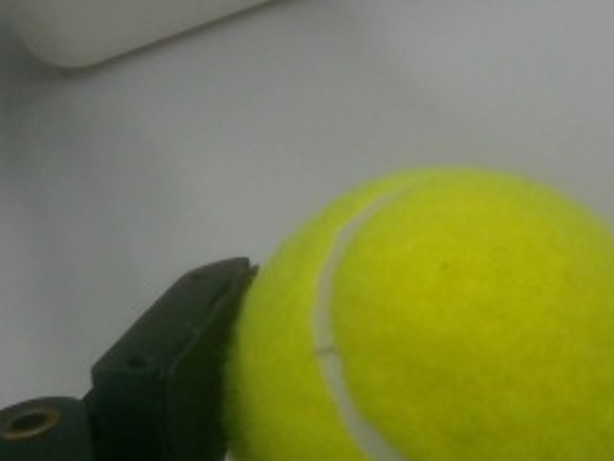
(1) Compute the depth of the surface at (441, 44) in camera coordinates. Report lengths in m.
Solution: 0.231 m
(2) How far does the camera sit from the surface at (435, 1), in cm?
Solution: 25.0 cm
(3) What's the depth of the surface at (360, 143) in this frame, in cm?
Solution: 20.3 cm
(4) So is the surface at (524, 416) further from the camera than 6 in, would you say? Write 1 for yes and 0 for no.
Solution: 0
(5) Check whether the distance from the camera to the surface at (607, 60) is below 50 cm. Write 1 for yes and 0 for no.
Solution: 1
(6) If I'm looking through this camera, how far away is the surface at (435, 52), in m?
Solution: 0.228 m
